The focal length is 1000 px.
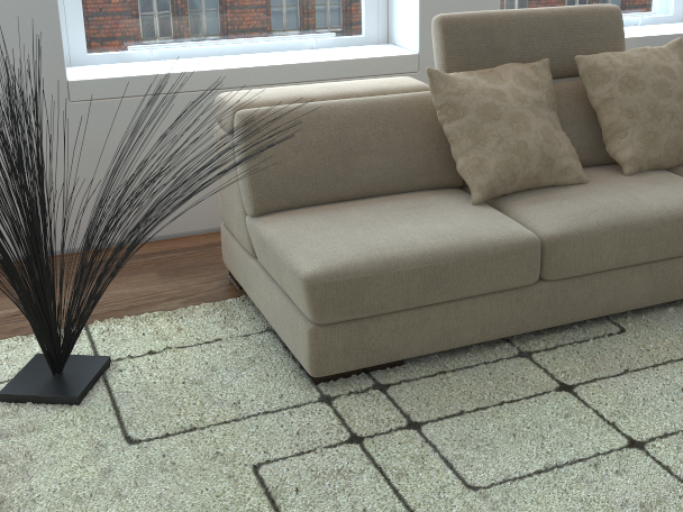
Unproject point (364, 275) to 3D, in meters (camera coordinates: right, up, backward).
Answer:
(0.07, -0.06, -2.82)

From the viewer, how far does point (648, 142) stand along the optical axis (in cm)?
352

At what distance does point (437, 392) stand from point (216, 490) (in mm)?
715

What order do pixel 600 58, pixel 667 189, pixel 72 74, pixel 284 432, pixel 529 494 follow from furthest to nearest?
pixel 72 74 > pixel 600 58 > pixel 667 189 > pixel 284 432 > pixel 529 494

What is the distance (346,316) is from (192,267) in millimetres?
1158

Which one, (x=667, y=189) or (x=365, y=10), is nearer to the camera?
(x=667, y=189)

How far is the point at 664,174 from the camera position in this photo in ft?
11.5

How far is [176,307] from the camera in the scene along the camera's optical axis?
3504 mm

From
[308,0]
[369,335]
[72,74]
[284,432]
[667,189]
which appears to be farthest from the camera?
[308,0]

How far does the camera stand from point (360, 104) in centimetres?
336

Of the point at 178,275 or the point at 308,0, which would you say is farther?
the point at 308,0

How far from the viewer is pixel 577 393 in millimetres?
2806

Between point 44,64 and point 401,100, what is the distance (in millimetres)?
1345

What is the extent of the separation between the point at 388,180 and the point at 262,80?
976 mm

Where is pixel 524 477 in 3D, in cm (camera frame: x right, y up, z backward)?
(45, -55, -244)

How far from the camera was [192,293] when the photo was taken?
3608 mm

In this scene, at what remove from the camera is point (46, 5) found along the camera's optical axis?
3.68 m

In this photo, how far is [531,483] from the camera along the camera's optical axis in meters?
2.42

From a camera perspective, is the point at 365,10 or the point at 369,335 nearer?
the point at 369,335

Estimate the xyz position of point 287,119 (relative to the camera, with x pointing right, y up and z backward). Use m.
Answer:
(-0.18, 0.45, -3.26)

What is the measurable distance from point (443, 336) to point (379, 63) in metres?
1.62

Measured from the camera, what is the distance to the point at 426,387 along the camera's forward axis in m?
2.87

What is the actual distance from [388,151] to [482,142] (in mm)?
319
